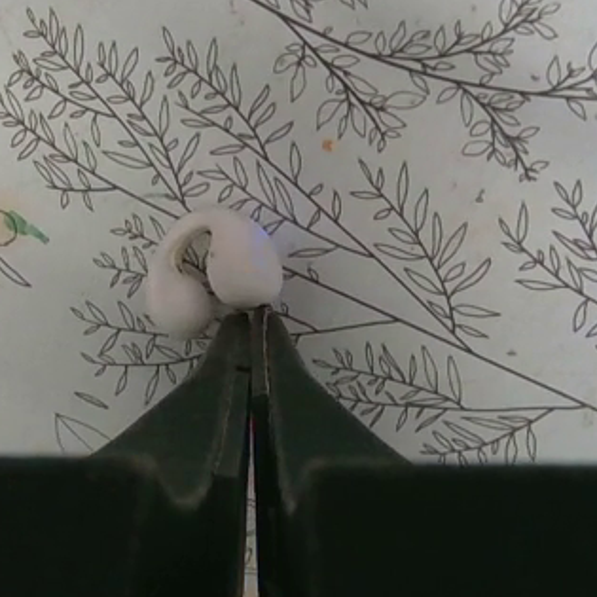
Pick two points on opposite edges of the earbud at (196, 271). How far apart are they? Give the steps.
Physical span: about 2.8 cm
Opposite edges: (147, 293), (272, 240)
Span in pixels = sqrt((272 - 147)^2 + (293 - 240)^2) = 136 px
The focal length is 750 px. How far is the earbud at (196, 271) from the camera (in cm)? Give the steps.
Depth = focal length * physical span / span in pixels = 750 * 2.8 / 136 = 15.4 cm
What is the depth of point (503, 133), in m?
0.14
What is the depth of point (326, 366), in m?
0.15
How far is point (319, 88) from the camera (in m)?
0.14
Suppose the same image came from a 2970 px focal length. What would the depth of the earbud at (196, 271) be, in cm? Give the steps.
Depth = focal length * physical span / span in pixels = 2970 * 2.8 / 136 = 61.1 cm
